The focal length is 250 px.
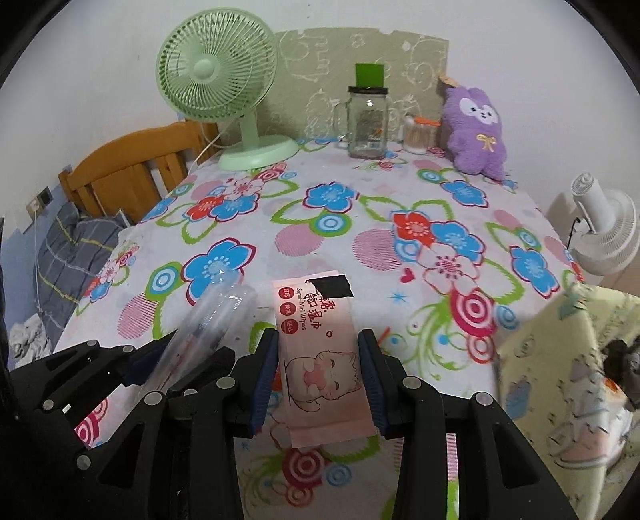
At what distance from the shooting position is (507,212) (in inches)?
11.64

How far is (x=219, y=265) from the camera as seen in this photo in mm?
250

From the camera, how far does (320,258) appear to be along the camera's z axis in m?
0.246

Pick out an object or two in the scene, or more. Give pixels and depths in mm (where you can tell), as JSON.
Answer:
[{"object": "green fan", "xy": [224, 80], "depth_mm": 267}, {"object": "purple plush toy", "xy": [476, 132], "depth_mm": 339}, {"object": "pink wipes pack", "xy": [320, 352], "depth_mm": 114}, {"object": "glass jar", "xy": [366, 124]}]

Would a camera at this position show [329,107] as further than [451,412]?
Yes

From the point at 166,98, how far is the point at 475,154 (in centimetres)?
57.2

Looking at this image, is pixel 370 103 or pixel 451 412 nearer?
pixel 451 412

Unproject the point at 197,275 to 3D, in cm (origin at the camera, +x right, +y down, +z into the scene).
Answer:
(-12.9, 0.1, 24.2)

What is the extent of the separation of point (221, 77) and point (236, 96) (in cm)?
4.5

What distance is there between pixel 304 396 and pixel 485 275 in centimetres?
21.9

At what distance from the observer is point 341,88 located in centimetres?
43.4

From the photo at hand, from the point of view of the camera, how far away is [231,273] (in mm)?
240

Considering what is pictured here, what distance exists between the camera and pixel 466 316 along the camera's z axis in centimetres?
18.7

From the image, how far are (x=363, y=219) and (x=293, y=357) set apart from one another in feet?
0.698

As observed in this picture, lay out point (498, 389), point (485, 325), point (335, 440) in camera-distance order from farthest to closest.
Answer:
point (485, 325), point (498, 389), point (335, 440)

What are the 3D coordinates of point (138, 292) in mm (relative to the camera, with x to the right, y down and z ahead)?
(-210, 21, 232)

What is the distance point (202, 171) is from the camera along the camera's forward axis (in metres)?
0.454

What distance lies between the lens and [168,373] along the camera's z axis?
111 millimetres
